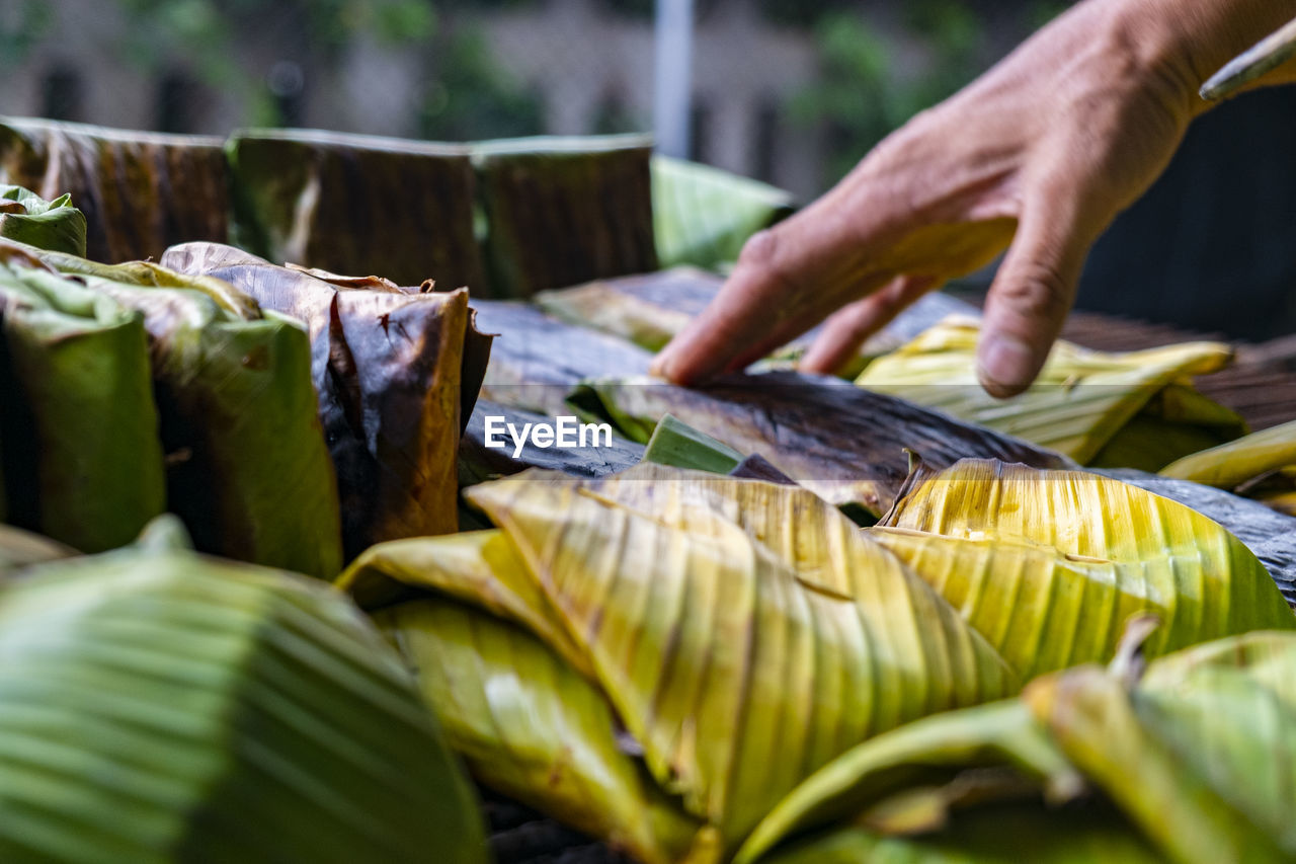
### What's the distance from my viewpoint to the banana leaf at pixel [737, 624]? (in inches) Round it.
12 inches

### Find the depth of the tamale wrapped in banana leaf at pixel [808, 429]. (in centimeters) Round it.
52 centimeters

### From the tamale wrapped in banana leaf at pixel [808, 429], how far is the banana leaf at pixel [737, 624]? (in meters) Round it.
0.22 meters

